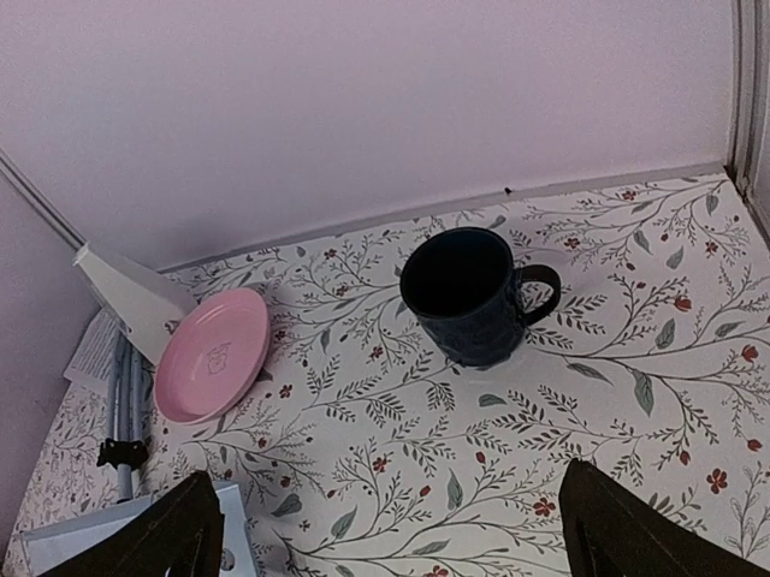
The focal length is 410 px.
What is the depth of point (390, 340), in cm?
39.8
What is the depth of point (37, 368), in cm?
64.9
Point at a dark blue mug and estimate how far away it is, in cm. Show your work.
Pixel: (461, 279)
Edges: (425, 242), (522, 334)
Apparent size = sqrt((522 - 425)**2 + (334 - 242)**2) = 134 px
Physical size ~ 11.1 cm
Depth = focal length * physical size / apparent size = 410 * 11.1 / 134 = 34.0 cm
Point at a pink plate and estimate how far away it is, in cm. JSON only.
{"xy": [212, 360], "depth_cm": 49.2}
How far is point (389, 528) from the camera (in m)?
0.280
